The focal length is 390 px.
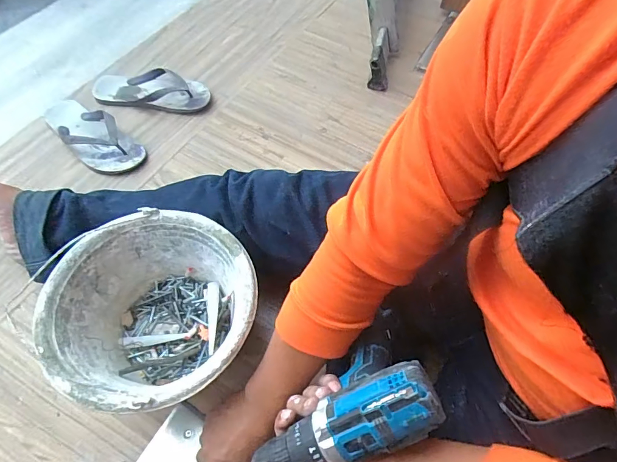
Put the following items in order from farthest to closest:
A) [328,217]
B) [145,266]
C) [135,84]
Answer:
[135,84] → [145,266] → [328,217]

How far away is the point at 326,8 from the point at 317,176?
705mm

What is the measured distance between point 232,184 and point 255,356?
0.253m

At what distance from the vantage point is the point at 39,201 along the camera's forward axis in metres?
0.593

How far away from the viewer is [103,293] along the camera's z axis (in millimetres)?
531

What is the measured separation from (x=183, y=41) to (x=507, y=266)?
0.890m

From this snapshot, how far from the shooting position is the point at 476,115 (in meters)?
0.249

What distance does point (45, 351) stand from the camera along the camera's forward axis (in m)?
0.426

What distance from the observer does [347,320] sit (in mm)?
396

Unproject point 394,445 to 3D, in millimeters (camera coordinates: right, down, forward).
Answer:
(77, 192, 347)

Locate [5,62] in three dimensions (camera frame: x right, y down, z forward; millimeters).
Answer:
(-654, -365, 840)

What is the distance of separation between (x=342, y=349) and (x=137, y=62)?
807 millimetres

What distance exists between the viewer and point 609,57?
19.1 cm

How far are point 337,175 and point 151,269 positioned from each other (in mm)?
308

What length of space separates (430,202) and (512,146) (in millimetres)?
78

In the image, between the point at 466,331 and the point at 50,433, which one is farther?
the point at 50,433

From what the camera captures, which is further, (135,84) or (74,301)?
(135,84)

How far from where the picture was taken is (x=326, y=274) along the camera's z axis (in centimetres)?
38.2

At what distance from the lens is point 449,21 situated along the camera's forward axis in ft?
3.327

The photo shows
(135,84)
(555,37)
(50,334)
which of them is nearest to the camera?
(555,37)

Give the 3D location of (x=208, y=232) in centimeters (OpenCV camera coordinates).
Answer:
(-13.4, 0.2, 51.9)

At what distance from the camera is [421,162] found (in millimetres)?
302

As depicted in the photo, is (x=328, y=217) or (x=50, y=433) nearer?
(x=328, y=217)
